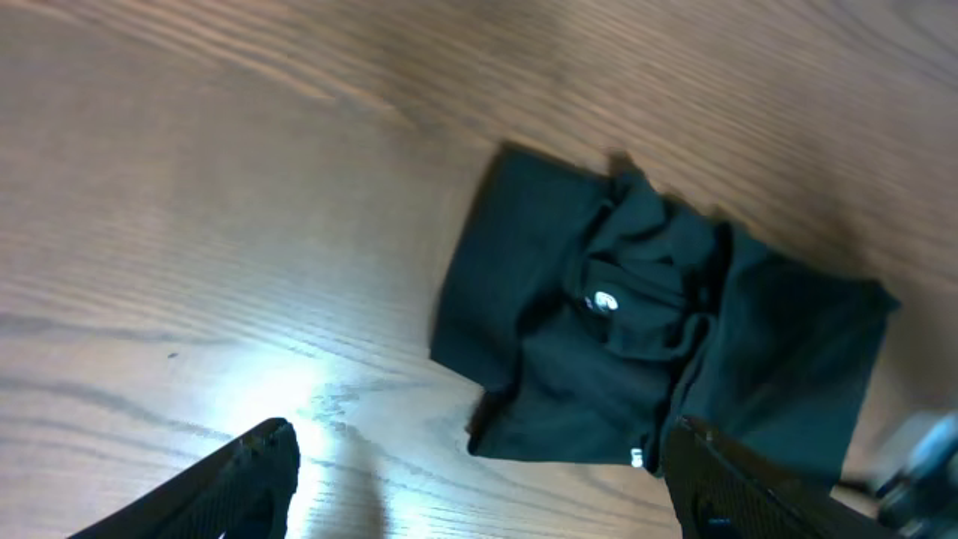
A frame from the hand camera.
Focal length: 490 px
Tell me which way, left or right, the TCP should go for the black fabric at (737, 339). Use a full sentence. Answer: Aligning the TCP with the black fabric at (737, 339) requires a shift to the right.
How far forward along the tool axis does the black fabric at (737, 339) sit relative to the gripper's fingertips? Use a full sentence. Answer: Moving straight along its axis, the tool tip reaches the level of the black fabric at (737, 339) after 0.263m.
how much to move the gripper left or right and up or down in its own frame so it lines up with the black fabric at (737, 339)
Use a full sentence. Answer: To center the black fabric at (737, 339) on the tool axis, the gripper moves 0.210m to the right and 0.155m down.
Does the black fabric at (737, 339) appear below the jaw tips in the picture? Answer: No.
